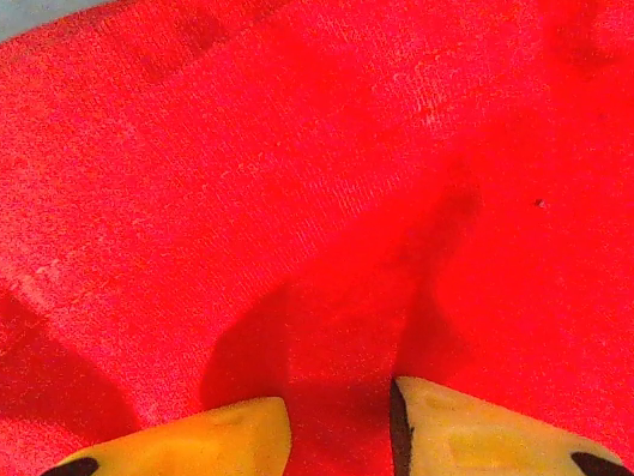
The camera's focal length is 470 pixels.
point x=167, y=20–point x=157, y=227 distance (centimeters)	3.3
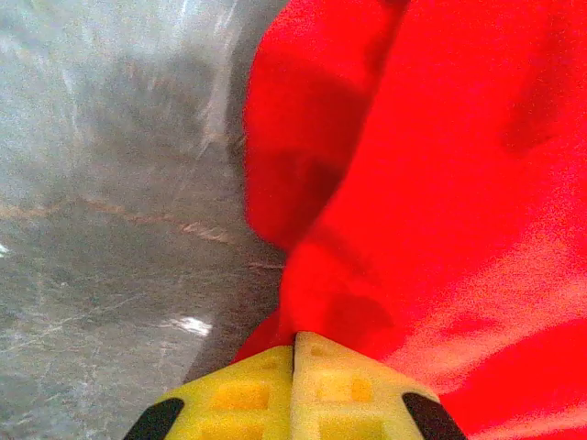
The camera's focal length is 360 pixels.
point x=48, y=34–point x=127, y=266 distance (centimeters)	5.7
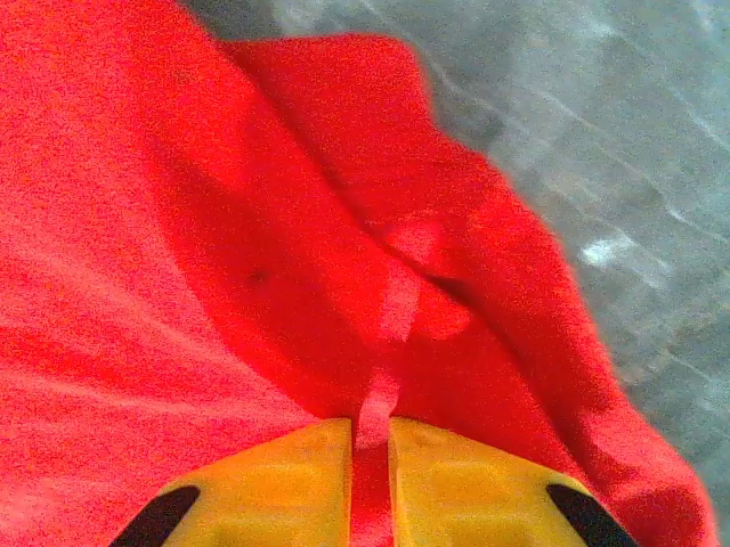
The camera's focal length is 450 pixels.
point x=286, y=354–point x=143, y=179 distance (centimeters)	3.9
